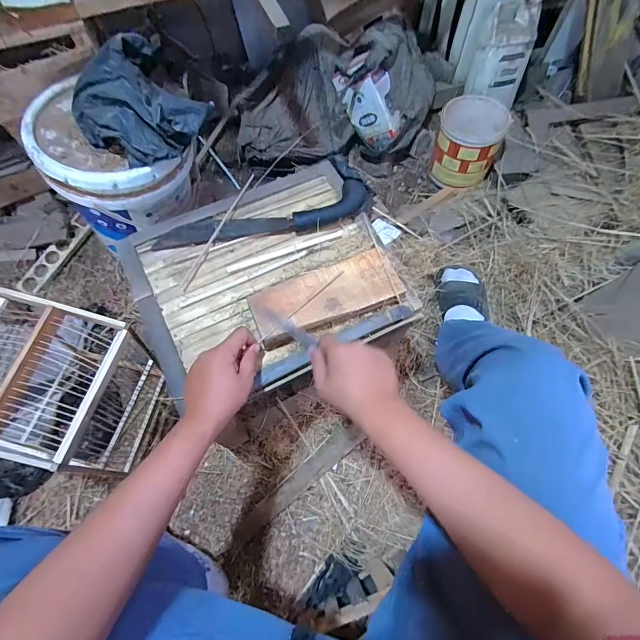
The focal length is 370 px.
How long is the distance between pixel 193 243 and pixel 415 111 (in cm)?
84.6

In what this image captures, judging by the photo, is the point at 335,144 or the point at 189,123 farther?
the point at 335,144

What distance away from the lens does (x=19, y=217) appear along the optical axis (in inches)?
40.38

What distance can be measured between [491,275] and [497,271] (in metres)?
0.016

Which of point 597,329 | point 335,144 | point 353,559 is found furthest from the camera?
point 335,144

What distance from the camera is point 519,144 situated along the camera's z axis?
109.9cm

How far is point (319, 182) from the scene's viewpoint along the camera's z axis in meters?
0.688

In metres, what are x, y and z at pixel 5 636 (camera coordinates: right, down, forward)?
(-0.205, 0.206, 0.241)

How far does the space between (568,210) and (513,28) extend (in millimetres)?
554

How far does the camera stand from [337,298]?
55.8 cm

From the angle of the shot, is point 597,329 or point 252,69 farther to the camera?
point 252,69

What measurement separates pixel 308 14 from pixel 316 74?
0.420 meters

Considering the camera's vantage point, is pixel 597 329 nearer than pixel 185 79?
Yes

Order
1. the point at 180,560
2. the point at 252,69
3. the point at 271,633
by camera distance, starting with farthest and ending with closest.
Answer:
the point at 252,69
the point at 180,560
the point at 271,633

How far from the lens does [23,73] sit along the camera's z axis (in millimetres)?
771

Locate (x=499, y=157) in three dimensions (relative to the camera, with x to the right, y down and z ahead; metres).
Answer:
(0.530, -0.479, 1.088)

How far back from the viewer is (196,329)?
1.845 feet

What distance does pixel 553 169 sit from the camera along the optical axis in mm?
1049

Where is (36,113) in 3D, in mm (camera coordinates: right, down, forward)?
(-566, -412, 736)

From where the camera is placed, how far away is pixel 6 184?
0.997m

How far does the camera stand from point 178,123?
686 mm

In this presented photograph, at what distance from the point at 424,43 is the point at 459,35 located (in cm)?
18.7

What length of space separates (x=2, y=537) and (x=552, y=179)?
4.238 ft
